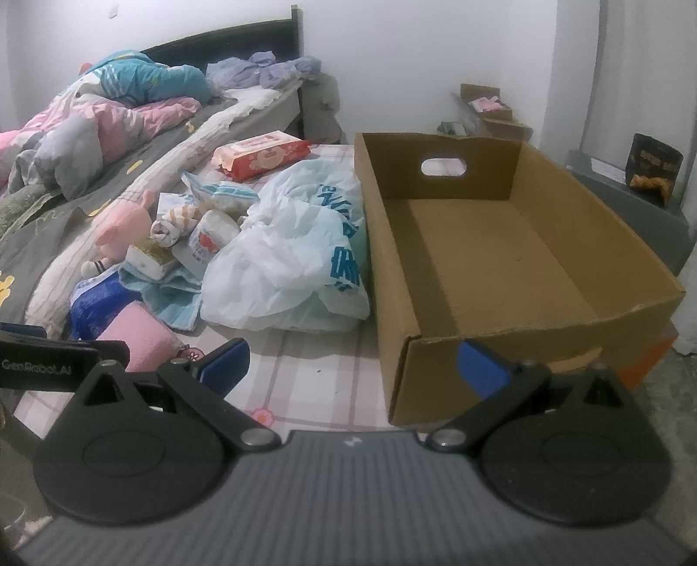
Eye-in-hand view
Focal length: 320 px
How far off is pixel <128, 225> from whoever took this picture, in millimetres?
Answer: 351 millimetres.
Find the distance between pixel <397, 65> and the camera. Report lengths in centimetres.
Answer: I'd estimate 168.9 centimetres.
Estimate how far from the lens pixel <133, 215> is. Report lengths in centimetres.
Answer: Pixel <133, 215> sits about 36.2 centimetres away.
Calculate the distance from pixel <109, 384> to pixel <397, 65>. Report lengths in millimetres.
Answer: approx 2077 millimetres
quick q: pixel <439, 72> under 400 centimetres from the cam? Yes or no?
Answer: yes
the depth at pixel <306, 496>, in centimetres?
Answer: It's about 4.2 centimetres away.
